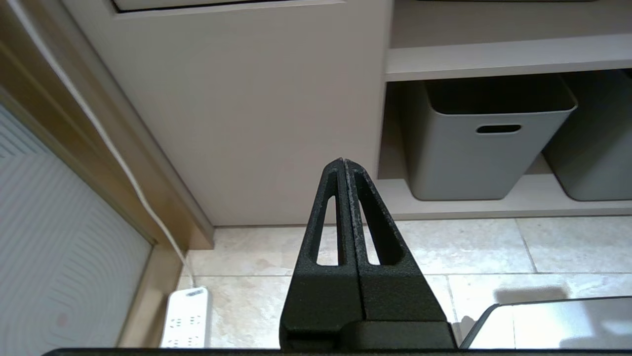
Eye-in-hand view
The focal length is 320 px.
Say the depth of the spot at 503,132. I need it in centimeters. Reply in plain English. Along the camera's viewing axis, the spot at 503,132 is 61 centimeters out.
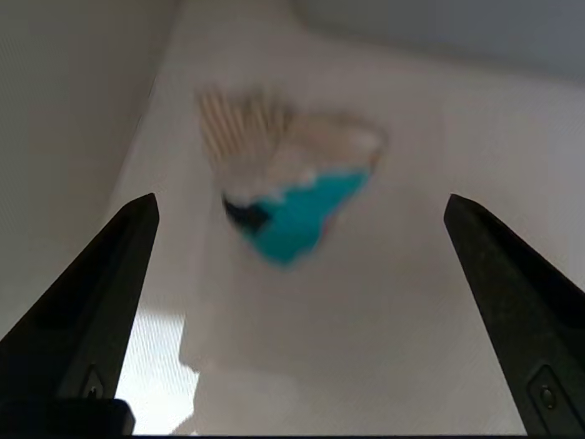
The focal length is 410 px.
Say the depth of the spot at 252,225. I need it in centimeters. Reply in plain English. Along the camera's viewing axis, the spot at 252,225 is 21 centimeters out.
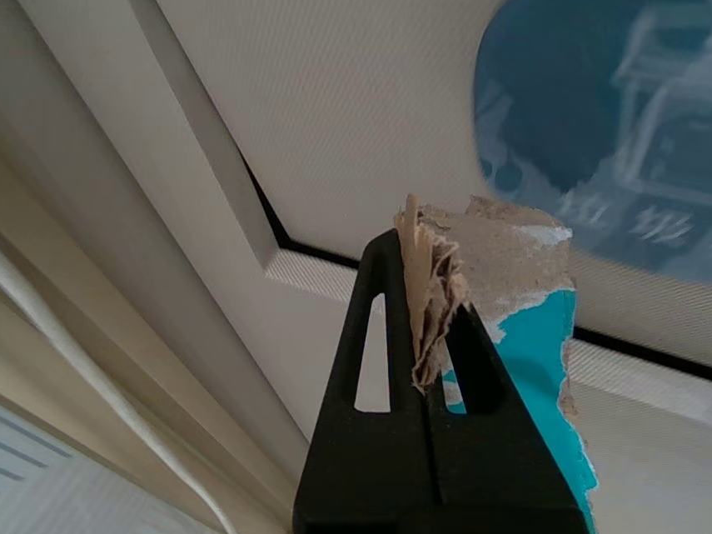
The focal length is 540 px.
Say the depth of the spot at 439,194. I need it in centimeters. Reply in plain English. Along the camera's viewing axis, the spot at 439,194 is 16 centimeters out.
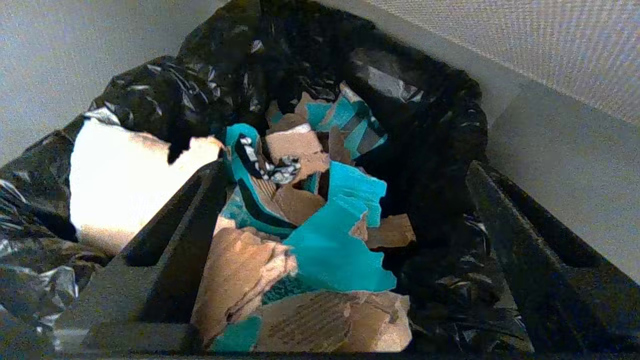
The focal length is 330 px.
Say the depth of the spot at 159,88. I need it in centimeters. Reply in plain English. Along the camera's viewing axis, the spot at 159,88 is 23 centimeters out.
